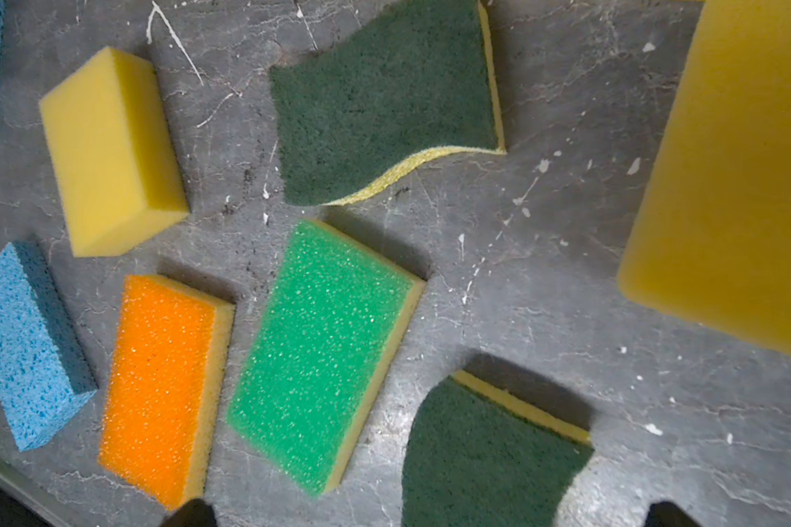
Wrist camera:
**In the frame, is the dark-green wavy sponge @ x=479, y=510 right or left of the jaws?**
Right

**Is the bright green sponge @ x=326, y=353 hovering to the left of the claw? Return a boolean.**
True

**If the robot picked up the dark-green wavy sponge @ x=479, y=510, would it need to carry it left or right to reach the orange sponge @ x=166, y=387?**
Left

